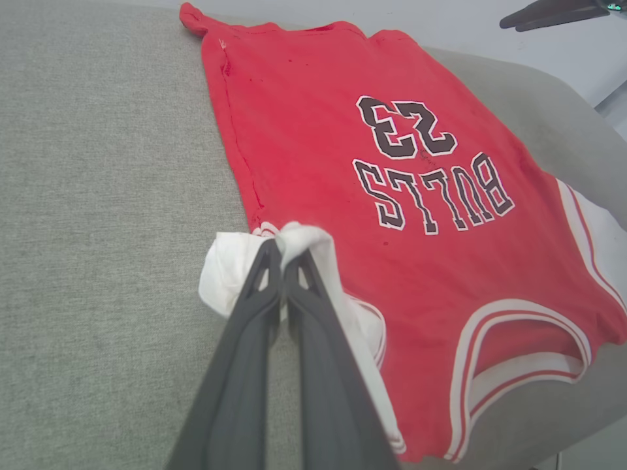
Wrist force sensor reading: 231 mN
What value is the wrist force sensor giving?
The wrist force sensor reads 231 mN.
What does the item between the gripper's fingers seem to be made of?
Fabric
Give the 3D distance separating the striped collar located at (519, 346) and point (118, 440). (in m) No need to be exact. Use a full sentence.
The striped collar located at (519, 346) and point (118, 440) are 0.27 m apart.
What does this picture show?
A gripper is holding the white edge of a red sports jersey that lies on a grey surface.
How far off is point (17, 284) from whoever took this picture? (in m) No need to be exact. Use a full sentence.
Relative to the camera, point (17, 284) sits at a depth of 0.16 m.
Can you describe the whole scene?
A red jersey with white trim and dark lettering is spread out upside down on a grey, fabric-like surface. Two dark gripper fingers reach in from the bottom and pinch a white part of it. Another dark, pointed object is partly visible at the top right.
